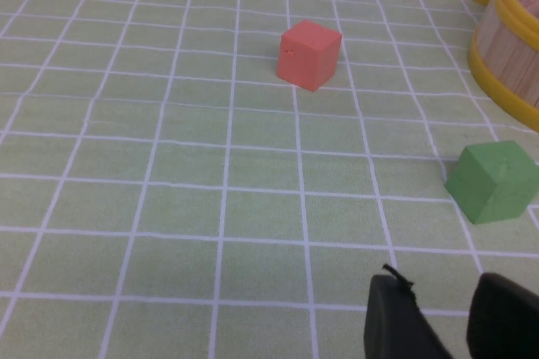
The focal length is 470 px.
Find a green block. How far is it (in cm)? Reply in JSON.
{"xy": [495, 181], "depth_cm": 26.1}
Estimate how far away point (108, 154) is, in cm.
29.9
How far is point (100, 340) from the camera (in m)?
0.212
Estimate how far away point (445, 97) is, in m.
0.377
